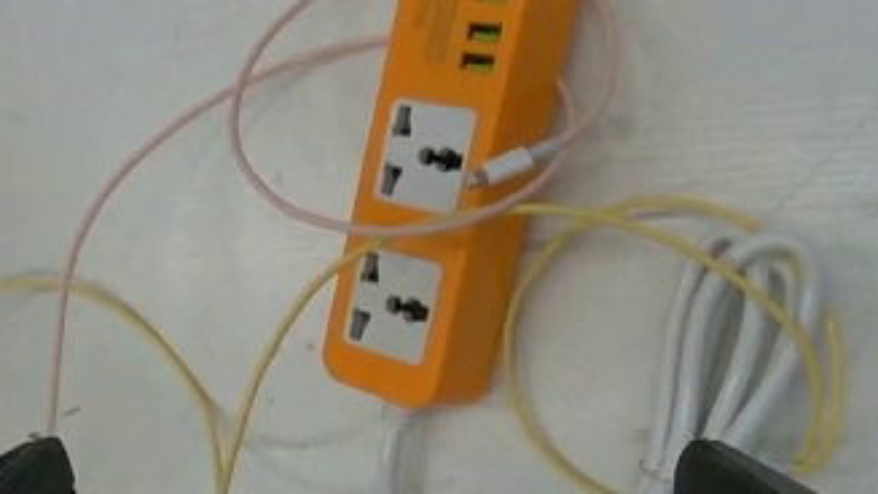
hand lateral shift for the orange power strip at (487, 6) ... right by 1.3 inches
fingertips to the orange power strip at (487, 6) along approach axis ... 8.2 inches
